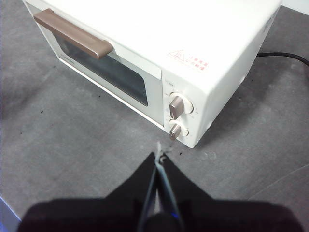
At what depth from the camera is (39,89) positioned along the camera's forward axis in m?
0.493

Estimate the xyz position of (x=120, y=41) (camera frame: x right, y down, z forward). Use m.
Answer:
(-0.047, -0.092, 0.272)

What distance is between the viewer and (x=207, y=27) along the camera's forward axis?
0.277 metres

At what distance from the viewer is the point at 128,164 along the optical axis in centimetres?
40.5

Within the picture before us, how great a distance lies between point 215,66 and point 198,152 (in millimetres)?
206

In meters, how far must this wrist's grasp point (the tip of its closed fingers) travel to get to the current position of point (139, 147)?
0.291

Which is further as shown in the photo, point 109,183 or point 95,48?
point 109,183

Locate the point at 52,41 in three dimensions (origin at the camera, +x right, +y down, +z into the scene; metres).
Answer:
(-0.209, -0.146, 0.431)

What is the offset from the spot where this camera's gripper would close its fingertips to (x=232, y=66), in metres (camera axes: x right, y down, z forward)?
(0.088, -0.084, 0.122)

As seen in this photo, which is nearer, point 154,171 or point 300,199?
point 154,171

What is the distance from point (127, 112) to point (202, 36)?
9.51 inches

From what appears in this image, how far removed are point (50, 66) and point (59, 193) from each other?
30.3cm

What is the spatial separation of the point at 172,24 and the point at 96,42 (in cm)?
10.1

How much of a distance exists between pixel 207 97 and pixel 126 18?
0.498ft

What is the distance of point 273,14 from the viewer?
11.74 inches

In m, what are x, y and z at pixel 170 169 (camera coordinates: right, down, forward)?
(0.006, 0.026, 0.105)

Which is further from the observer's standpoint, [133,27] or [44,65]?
[44,65]

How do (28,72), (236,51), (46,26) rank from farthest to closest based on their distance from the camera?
(28,72)
(46,26)
(236,51)

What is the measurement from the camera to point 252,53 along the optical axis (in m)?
0.329

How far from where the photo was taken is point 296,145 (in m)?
0.412

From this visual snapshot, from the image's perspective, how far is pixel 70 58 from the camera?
0.443m

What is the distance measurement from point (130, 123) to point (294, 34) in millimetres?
473

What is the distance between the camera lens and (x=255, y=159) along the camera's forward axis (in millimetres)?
401

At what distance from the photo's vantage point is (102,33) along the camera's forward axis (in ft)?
0.925

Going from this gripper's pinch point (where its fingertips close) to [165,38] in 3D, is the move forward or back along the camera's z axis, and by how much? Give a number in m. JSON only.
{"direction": "forward", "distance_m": 0.136}

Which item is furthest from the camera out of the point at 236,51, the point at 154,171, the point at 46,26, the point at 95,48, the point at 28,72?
the point at 28,72

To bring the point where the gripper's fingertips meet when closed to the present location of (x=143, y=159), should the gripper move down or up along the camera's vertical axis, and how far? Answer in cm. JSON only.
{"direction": "down", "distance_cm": 5.6}
